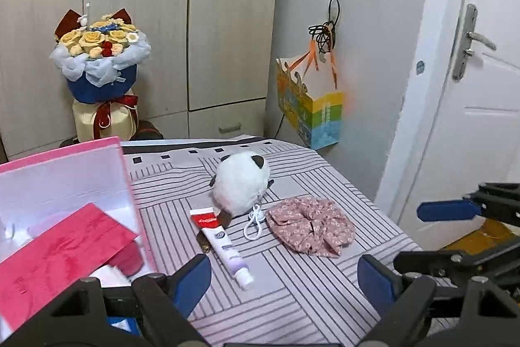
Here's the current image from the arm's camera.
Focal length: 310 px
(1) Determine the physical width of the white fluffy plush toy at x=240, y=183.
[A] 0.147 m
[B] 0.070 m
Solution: B
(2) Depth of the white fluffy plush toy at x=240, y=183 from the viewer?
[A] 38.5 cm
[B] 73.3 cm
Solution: A
